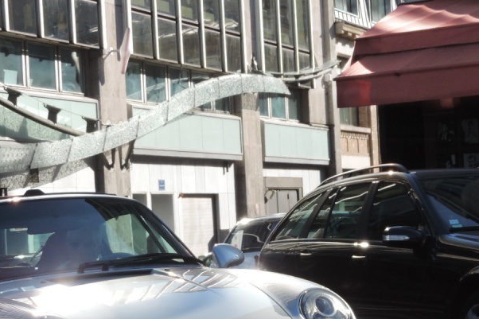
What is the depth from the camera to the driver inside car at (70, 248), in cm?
676.6
